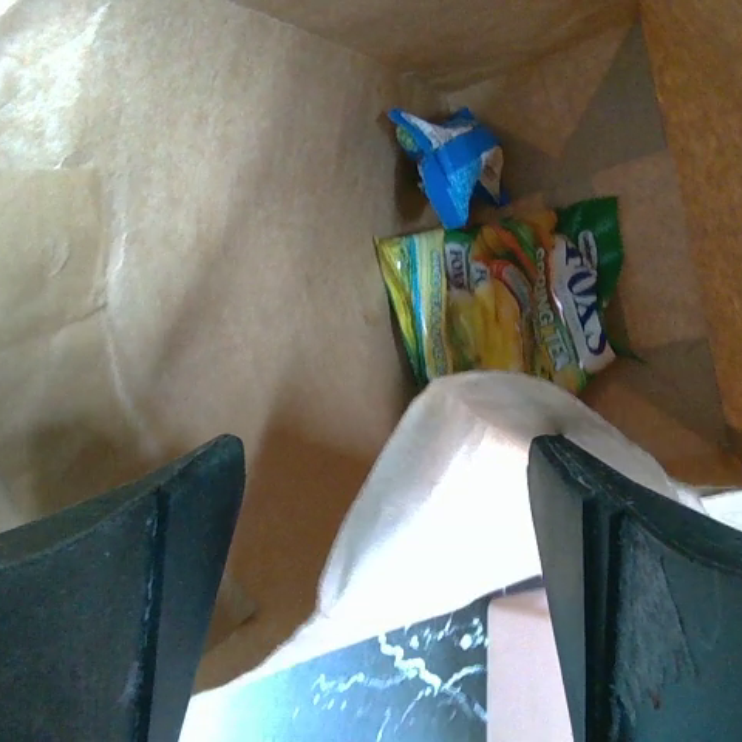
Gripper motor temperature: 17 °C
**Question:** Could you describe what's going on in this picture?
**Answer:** Two dark gripper fingers reach toward the opening of a brown paper bag or similar container. Inside are a crumpled blue wrapper and a colourful yellow and green packet with Fox's branding. Beyond the container's bright edge, a dark surface with white veins is visible.

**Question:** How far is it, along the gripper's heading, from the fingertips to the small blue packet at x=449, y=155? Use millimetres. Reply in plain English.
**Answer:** 198 millimeters in the pointing direction.

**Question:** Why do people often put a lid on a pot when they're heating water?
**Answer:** A lid traps heat and steam, so the water comes to a boil faster.

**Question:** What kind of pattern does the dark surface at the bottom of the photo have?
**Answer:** White marble-like veins

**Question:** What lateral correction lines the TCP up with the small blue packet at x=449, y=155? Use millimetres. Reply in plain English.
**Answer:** That's 26 millimeters right.

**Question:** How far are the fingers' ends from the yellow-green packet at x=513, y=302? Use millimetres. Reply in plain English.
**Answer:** Looks like 203 millimeters.

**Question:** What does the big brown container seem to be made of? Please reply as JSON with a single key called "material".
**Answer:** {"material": "paper"}

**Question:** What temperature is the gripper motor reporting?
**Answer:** 17 °C

